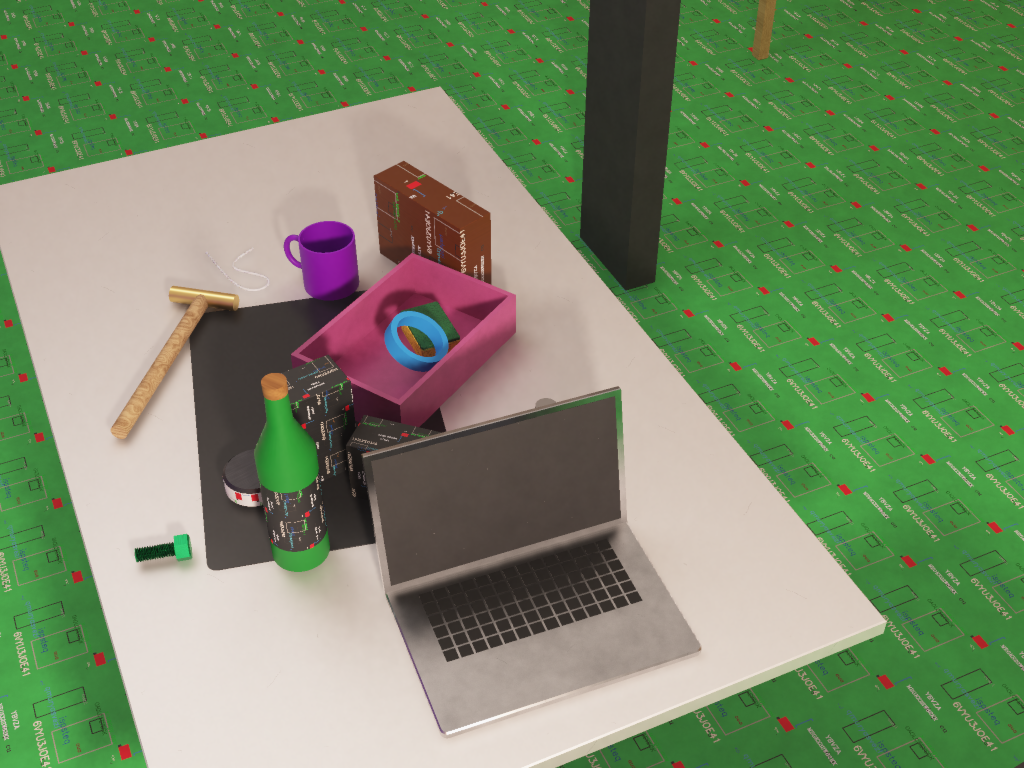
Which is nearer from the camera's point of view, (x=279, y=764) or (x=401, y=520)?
(x=279, y=764)

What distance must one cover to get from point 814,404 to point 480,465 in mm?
1408

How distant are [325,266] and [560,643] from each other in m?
0.783

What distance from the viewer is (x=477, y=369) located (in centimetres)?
201.6

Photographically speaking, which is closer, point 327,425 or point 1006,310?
point 327,425

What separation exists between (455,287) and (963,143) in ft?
6.998

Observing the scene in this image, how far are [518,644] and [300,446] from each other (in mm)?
362

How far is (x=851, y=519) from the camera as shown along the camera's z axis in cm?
261.4

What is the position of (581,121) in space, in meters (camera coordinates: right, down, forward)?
(0.198, -0.749, 3.748)

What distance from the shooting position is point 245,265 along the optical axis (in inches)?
87.33

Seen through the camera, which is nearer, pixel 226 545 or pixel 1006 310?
pixel 226 545

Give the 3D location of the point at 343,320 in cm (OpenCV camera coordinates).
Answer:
(-25.7, -9.7, 200.0)

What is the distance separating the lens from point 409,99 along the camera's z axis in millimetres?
2630

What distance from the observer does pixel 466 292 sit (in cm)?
208.3

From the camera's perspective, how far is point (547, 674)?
1587mm

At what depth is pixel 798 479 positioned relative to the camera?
2.696 metres

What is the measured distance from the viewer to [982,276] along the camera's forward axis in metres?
3.206
